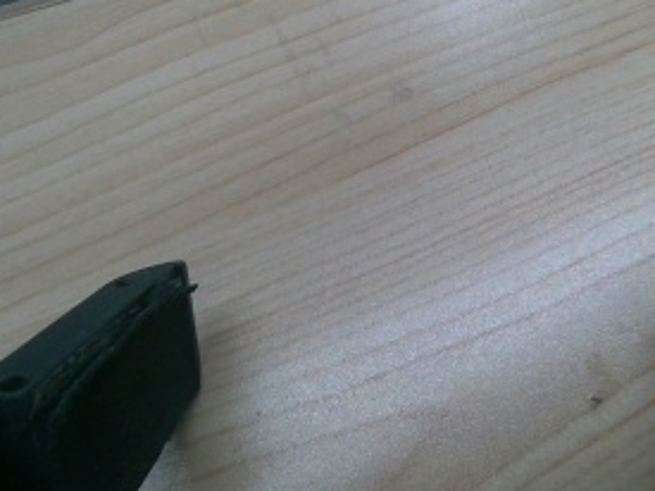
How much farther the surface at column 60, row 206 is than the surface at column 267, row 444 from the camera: 3 cm.
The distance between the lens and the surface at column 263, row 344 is 10 cm.
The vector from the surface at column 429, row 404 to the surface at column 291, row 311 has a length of 3 cm.
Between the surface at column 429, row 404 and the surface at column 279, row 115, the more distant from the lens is the surface at column 279, row 115.
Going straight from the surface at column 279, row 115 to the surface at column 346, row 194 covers 3 cm.
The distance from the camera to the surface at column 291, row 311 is 10 cm.
